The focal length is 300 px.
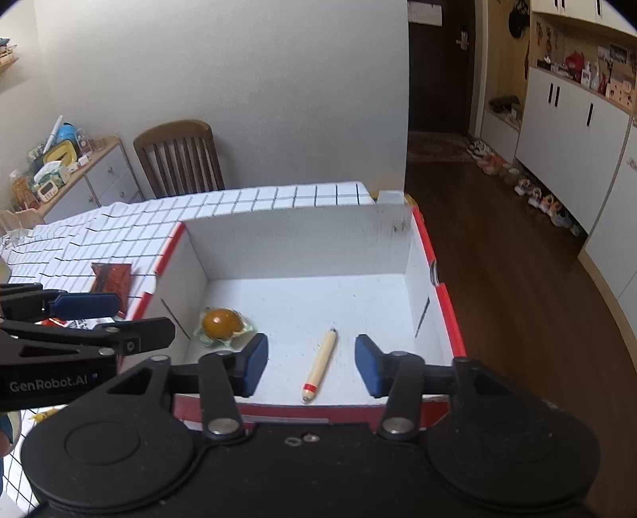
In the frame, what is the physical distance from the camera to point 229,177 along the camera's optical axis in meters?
1.209

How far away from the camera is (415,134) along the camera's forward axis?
237.8 cm

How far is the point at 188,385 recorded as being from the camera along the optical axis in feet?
0.266

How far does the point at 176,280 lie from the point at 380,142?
1044mm

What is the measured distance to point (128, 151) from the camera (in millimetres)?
1072

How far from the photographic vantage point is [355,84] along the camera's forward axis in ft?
3.047

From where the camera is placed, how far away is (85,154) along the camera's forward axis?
913 millimetres

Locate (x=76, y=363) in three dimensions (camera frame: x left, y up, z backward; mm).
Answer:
(86, -34, -78)

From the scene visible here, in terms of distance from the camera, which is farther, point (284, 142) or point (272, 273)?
point (284, 142)

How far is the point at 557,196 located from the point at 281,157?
66.60 inches

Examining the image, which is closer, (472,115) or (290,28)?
(290,28)

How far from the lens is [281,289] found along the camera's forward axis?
0.365 metres

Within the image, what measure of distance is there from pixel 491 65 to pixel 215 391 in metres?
2.876

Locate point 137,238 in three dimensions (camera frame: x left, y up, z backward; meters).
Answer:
(0.331, 0.063, -0.489)

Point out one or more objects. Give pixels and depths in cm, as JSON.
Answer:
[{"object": "wooden chair", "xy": [179, 157], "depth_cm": 109.7}, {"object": "brown packet", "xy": [113, 279], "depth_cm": 36.3}, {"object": "beige sausage stick", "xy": [320, 365], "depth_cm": 28.2}, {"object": "wrapped orange egg snack", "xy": [219, 323], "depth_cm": 30.1}]

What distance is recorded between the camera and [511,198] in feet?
5.537

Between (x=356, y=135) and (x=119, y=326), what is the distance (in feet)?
3.760

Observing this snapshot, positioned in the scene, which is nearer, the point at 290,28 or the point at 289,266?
the point at 289,266
